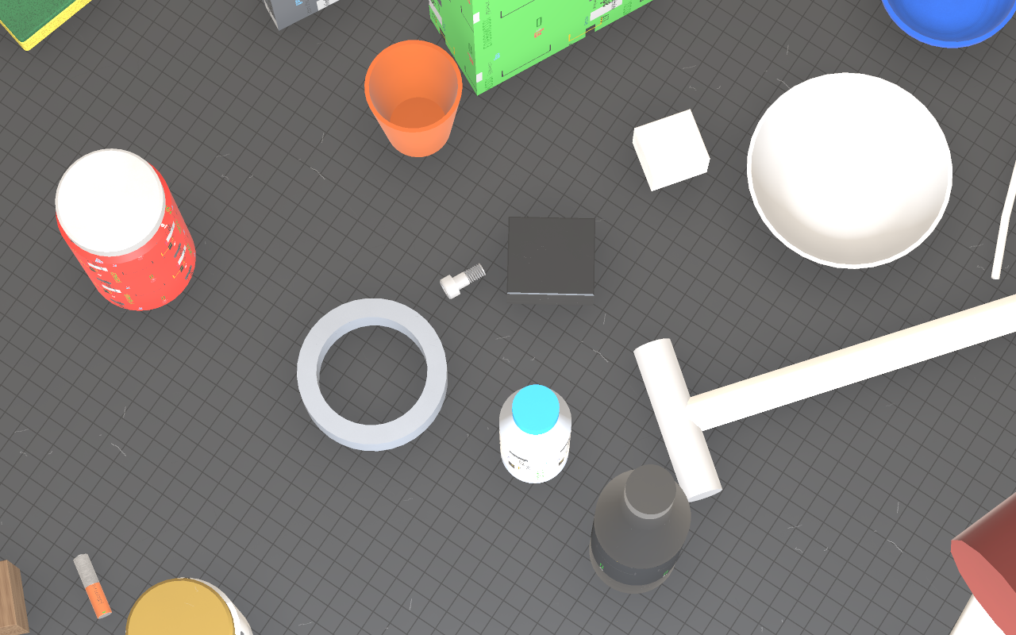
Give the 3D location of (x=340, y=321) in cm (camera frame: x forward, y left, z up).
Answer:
(167.3, 11.5, -0.3)

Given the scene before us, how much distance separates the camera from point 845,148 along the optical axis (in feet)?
5.652

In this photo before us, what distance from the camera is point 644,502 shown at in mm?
1431

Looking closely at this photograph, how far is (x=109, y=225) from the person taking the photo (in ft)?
5.125

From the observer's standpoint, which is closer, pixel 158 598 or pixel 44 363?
pixel 158 598

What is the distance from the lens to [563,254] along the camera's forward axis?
167.9 centimetres

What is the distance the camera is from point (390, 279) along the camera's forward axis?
1705 mm

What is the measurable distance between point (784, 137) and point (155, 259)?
1.476ft

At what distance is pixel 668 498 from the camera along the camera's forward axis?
143.2 cm

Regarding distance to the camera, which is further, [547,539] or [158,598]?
[547,539]

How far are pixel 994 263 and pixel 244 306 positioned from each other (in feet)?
1.723

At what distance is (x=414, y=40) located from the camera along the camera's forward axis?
1.659 m

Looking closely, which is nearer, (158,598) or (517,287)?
(158,598)

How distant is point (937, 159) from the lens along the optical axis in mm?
1695

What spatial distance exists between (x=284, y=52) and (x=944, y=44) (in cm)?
46.8

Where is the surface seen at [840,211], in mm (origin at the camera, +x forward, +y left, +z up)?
(1711, -234, 74)

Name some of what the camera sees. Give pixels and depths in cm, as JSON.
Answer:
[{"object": "bottle", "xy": [639, 529], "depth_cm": 148.1}, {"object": "bowl", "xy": [849, 171], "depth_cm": 171.9}]

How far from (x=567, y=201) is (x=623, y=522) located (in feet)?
1.026
